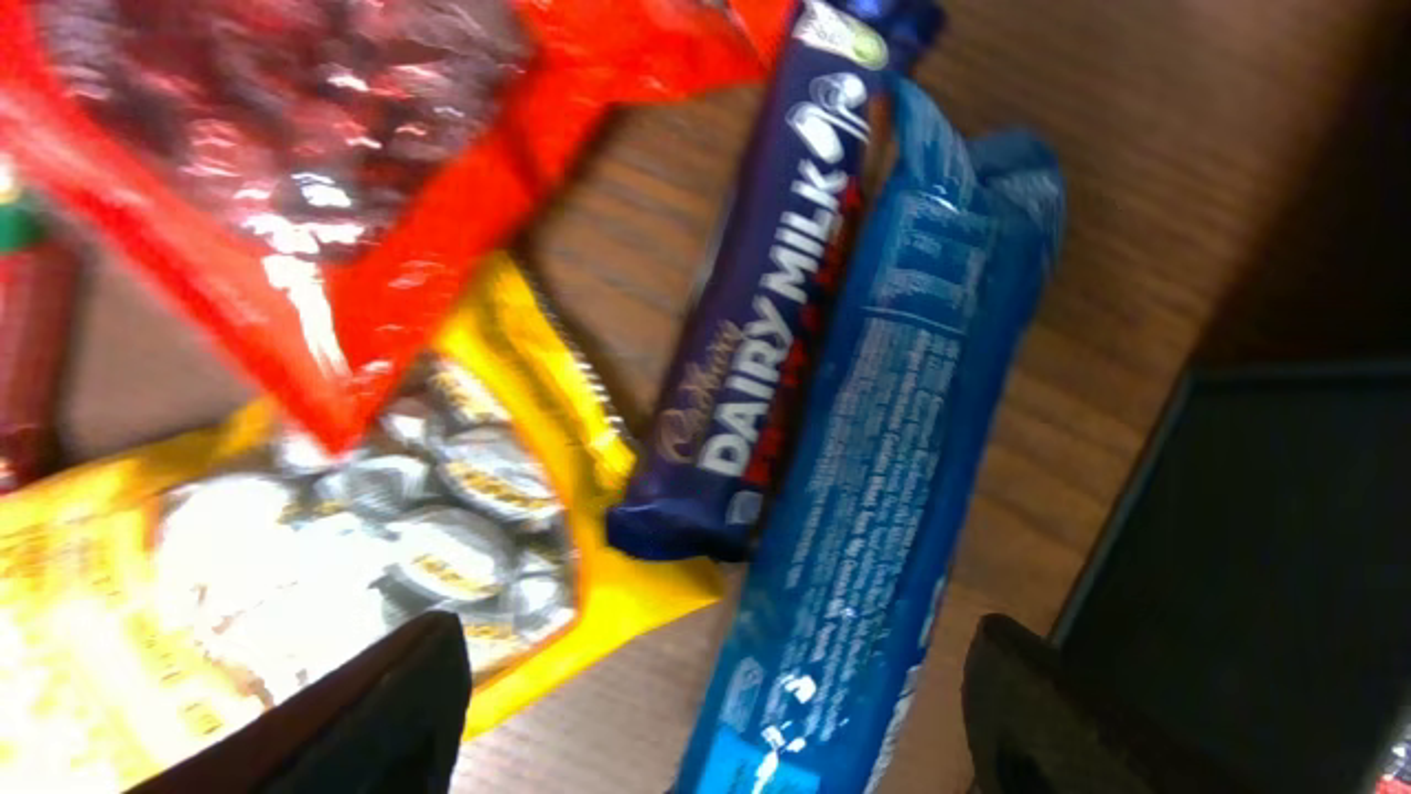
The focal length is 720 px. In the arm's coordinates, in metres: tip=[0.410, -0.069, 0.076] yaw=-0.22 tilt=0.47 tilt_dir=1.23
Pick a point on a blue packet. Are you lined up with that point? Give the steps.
Blue packet: at (810, 691)
Going straight down, the gripper lands at: (688, 549)
Error right in the image ≈ 0.024 m
Error up in the image ≈ -0.024 m
Image right, in the arm's axes = (cos(yaw), sin(yaw)) = (cos(-0.22), sin(-0.22)) = (0.976, -0.218)
Image up, in the arm's axes = (-sin(yaw), cos(yaw)) = (0.218, 0.976)
Move = error right × image right + error up × image up = 0.024 × (0.976, -0.218) + (-0.024) × (0.218, 0.976) = (0.018, -0.029) m
Goal = tip + move = (0.410, -0.069) + (0.018, -0.029) = (0.428, -0.098) m
Distance to move = √(0.018² + (-0.029)²) = 0.034 m
Lined up (within 0.02 m)? 0.034 ≥ 0.02, so no
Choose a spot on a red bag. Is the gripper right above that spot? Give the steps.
Red bag: at (320, 318)
Going straight down, the gripper lands at: (688, 549)
Error right in the image ≈ -0.073 m
Error up in the image ≈ 0.049 m
Image right, in the arm's axes = (cos(yaw), sin(yaw)) = (cos(-0.22), sin(-0.22)) = (0.976, -0.218)
Image up, in the arm's axes = (-sin(yaw), cos(yaw)) = (0.218, 0.976)
Move = error right × image right + error up × image up = -0.073 × (0.976, -0.218) + 0.049 × (0.218, 0.976) = (-0.061, 0.064) m
Goal = tip + move = (0.410, -0.069) + (-0.061, 0.064) = (0.349, -0.005) m
Distance to move = √((-0.061)² + 0.064²) = 0.088 m
Lined up (within 0.02 m)? 0.088 ≥ 0.02, so no
